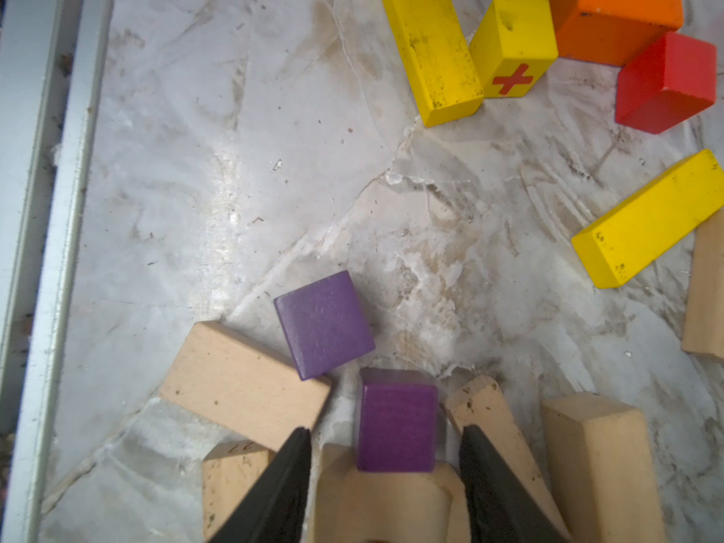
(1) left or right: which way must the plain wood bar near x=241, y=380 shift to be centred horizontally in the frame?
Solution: right
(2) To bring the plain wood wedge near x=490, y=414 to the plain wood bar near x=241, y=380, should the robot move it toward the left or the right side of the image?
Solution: left
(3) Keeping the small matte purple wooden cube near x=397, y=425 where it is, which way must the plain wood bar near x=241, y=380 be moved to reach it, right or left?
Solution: right
